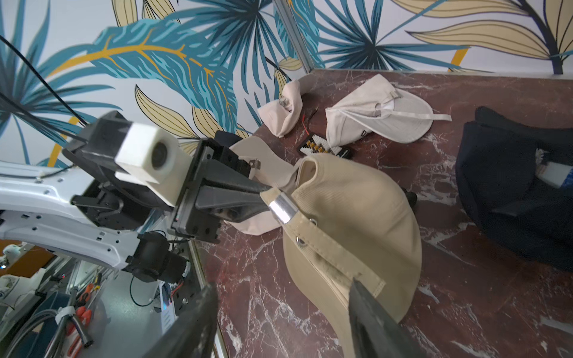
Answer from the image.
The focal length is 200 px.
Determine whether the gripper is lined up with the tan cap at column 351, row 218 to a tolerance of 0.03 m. no
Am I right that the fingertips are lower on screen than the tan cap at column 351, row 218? Yes.
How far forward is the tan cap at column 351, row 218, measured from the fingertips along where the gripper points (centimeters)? Estimated 7.8 cm.
